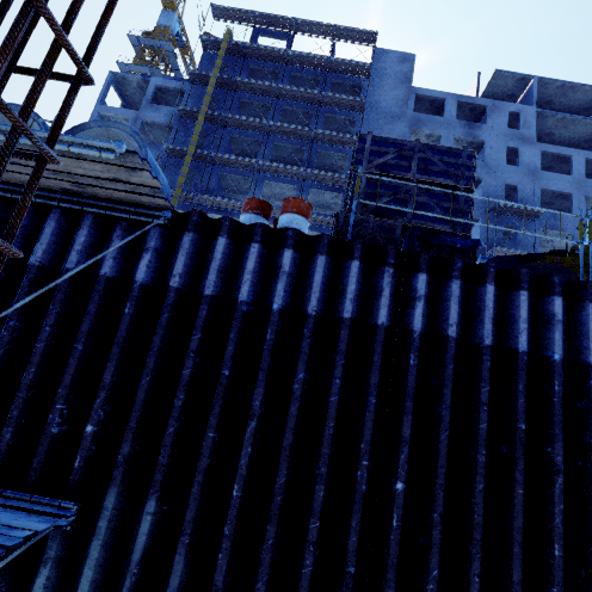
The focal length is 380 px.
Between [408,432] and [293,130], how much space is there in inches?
1297

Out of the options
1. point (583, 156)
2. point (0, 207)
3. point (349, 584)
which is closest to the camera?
point (349, 584)

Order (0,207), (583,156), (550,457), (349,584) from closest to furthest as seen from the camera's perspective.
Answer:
(349,584) → (550,457) → (0,207) → (583,156)

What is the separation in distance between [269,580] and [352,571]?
99 cm

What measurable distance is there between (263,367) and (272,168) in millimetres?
29905

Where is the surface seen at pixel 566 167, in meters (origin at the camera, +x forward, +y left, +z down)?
(35.88, -26.34, -12.49)

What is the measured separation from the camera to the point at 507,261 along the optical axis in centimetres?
1029

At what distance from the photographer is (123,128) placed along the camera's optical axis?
700 centimetres

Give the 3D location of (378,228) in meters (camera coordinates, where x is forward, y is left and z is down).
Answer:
(6.67, -1.47, -1.19)

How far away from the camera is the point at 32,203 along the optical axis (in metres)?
6.00

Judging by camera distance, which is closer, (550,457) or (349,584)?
(349,584)

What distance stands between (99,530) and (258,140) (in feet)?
113

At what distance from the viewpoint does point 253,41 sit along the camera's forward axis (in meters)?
37.9

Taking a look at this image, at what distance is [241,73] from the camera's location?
36816 millimetres

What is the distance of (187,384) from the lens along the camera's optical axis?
16.9 feet

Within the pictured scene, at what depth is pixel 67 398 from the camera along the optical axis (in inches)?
202

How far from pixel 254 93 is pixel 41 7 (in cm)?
3879

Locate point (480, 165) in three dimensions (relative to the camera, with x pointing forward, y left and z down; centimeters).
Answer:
(3353, -1658, -1172)

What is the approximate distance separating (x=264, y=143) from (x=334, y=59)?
1021 cm

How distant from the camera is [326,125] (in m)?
37.6

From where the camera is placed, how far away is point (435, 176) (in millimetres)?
7060

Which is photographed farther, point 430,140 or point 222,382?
point 430,140

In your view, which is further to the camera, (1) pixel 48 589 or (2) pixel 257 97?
(2) pixel 257 97
